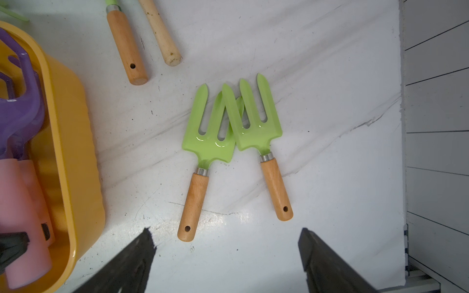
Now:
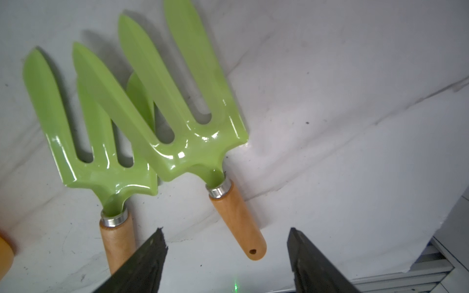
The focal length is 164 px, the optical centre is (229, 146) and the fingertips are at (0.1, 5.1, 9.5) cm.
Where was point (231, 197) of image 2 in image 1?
[272, 162]
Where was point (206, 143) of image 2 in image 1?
[263, 132]
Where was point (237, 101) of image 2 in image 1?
[277, 116]
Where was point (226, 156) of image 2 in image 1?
[270, 144]
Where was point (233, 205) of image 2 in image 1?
[274, 169]
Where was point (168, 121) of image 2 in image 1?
[248, 118]
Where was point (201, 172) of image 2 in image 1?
[258, 147]
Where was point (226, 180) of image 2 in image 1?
[270, 153]
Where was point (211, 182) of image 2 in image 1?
[262, 154]
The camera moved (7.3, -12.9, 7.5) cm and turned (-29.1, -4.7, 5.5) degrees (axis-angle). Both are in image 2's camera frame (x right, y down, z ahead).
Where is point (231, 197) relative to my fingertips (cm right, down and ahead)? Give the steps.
In image 1: (272, 162)
Lens distortion: small
Without the rotation = (272, 162) rotated by (29.1, 4.7, -5.5) degrees = (289, 68)
Disparity in y = 68 - 197 = -129 px
Pixels from centre = 68 - 146 = -78 px
Depth = (focal length * move down - pixels from centre * move ahead) / disparity = (164 * (-12.9) - (-78) * 7.5) / (-129) = (-2115.6 - (-585)) / (-129) = -1530.6 / (-129) = 11.9 cm
Right of the camera ~ 0.2 cm
Down from the camera ~ 3.4 cm
From the fingertips = (right, down, depth) - fingertips = (0.2, 3.4, 11.9) - (0.1, 5.1, 9.5) = (0.1, -1.7, 2.4) cm
Between the fingers? no
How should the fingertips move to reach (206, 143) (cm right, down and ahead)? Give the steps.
In image 1: (263, 132)
Lens distortion: small
Without the rotation = (263, 132) rotated by (29.1, 4.7, -5.5) degrees = (280, 29)
Disparity in y = 29 - 143 = -114 px
Pixels from centre = 29 - 146 = -117 px
Depth = (focal length * move down - pixels from centre * move ahead) / disparity = (164 * (-12.9) - (-117) * 7.5) / (-114) = (-2115.6 - (-877.5)) / (-114) = -1238.1 / (-114) = 10.9 cm
Right of the camera = (x - centre x) * depth / focal length = (206 - 229) * 10.9 / 164 = -1.5 cm
Down from the camera = (y - centre y) * depth / focal length = (143 - 146) * 10.9 / 164 = -0.2 cm
From the fingertips = (right, down, depth) - fingertips = (-1.5, -0.2, 10.9) - (0.1, 5.1, 9.5) = (-1.6, -5.3, 1.4) cm
Between the fingers? no
